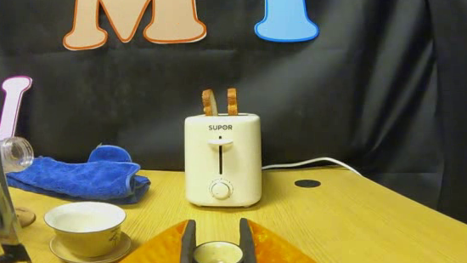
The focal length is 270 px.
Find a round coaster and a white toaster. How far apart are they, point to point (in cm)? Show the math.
Round coaster: pixel (70, 258), depth ~ 21.4 cm
White toaster: pixel (222, 139), depth ~ 43.0 cm
Gap across the image ~ 20.3 cm
Depth gap = 43.0 - 21.4 = 21.6 cm
Straight-line distance = sqrt(gap across the image**2 + depth gap**2) = sqrt(20.3**2 + 21.6**2) = 29.6 cm
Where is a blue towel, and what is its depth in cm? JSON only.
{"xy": [104, 180], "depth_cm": 45.4}
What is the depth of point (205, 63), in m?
0.691
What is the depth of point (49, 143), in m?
0.698
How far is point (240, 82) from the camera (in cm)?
69.8
